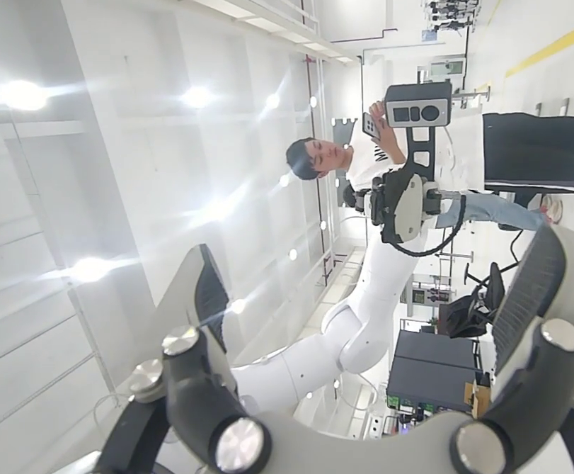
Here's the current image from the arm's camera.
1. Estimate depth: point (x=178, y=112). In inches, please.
Approximately 202 in.
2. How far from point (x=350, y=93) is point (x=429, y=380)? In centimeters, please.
Approximately 628 cm.
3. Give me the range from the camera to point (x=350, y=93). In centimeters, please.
Approximately 722 cm.
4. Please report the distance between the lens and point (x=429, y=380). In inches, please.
Approximately 176 in.
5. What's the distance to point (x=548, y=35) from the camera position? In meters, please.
Approximately 2.28 m.
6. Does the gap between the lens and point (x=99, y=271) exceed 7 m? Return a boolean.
False
